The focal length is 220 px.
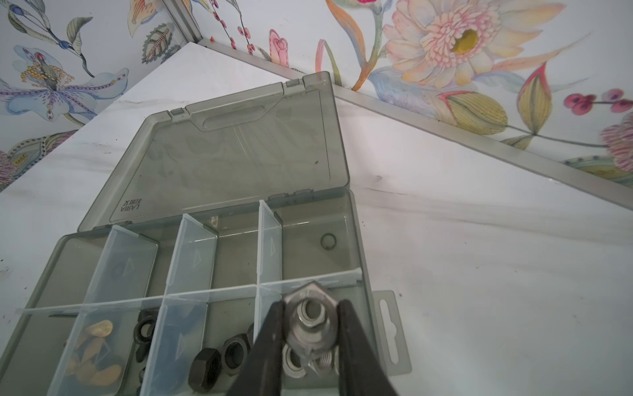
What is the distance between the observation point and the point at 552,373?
0.15 m

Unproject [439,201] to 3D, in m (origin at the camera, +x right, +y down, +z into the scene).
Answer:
(0.127, 0.013, 0.213)

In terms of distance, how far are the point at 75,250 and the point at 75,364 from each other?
0.378 feet

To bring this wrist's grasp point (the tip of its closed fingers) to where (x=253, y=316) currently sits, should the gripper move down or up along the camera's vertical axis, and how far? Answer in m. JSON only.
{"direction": "down", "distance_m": 0.056}

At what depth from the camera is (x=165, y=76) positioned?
1.445ft

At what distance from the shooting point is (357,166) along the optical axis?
0.823ft

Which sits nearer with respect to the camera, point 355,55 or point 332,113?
point 332,113

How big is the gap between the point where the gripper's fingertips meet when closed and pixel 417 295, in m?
0.13

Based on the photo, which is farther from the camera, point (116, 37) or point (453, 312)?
point (116, 37)

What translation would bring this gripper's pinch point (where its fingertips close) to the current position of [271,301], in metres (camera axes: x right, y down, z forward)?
(-0.025, 0.026, 0.065)

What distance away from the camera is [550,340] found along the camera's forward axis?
154mm

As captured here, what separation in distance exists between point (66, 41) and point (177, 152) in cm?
32.3

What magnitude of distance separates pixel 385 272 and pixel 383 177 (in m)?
0.09

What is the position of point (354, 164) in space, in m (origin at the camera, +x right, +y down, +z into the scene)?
(0.053, -0.023, 0.252)

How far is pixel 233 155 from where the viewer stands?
294mm

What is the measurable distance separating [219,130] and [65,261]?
0.21 meters

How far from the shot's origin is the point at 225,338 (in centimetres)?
19.2

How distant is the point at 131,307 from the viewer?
0.631 ft

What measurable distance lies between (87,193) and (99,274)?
0.21 metres

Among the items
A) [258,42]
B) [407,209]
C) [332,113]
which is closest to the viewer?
[407,209]

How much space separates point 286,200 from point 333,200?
43 mm

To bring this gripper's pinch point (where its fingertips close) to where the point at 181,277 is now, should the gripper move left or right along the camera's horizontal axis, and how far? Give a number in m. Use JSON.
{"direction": "left", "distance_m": 0.102}

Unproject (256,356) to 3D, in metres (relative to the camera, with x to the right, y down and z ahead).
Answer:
(-0.015, 0.047, 0.065)

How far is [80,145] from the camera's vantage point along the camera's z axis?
38.8cm

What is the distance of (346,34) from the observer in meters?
0.29

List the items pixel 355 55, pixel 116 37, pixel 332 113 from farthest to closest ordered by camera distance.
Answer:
1. pixel 116 37
2. pixel 355 55
3. pixel 332 113

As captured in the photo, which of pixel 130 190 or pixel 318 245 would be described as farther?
pixel 130 190
